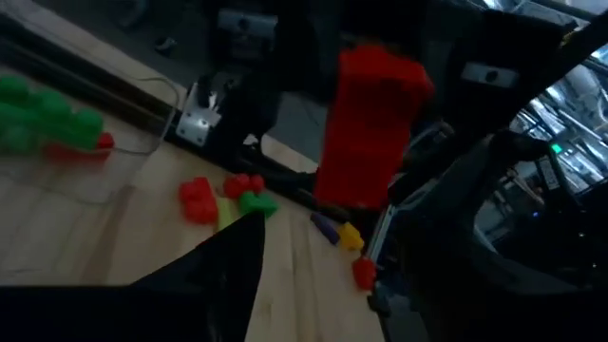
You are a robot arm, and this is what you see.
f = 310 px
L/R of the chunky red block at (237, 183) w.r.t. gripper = Left.
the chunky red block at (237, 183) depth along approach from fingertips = 379 mm.
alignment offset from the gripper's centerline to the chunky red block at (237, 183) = Left by 125 mm, then down by 135 mm.
